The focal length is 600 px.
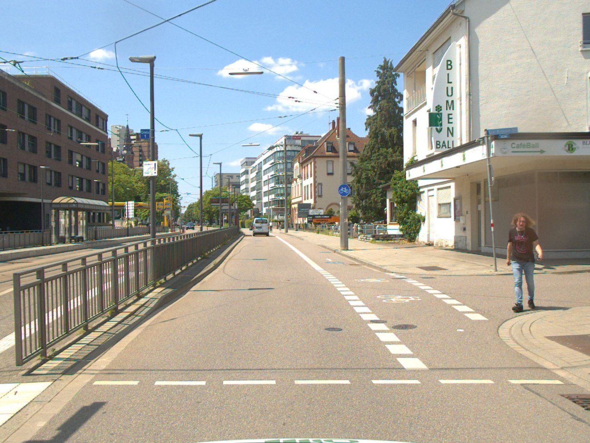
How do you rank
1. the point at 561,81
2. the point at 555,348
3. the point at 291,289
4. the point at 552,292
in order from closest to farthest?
1. the point at 555,348
2. the point at 552,292
3. the point at 291,289
4. the point at 561,81

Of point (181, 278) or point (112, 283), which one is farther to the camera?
point (181, 278)

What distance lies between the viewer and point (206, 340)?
7520 millimetres

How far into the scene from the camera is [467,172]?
23.9 m

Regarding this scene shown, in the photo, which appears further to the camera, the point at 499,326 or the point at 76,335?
the point at 499,326

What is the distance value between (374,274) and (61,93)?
205 ft

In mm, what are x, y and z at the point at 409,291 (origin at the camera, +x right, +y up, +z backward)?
(2337, -1355, -12251)

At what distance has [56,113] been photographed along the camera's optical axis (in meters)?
67.6

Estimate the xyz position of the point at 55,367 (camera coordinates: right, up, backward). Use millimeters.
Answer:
(-2433, -1409, -5988)

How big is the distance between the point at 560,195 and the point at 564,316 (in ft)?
36.6

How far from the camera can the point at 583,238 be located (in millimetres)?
19316

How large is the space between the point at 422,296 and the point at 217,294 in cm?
403

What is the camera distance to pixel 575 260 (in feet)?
60.2

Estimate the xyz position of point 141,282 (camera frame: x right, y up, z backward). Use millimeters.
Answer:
(-2772, -1049, -10663)

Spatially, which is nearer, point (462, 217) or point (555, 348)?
point (555, 348)

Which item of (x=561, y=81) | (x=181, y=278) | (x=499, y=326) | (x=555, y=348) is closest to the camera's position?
(x=555, y=348)

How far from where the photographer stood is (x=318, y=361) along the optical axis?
6523mm

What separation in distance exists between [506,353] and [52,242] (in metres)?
35.9

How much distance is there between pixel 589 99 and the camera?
80.8 feet

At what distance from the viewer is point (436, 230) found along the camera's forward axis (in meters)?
29.8

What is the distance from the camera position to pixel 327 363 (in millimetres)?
6444

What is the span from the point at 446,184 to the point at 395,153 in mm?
27039

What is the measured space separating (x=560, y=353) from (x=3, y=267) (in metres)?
21.2
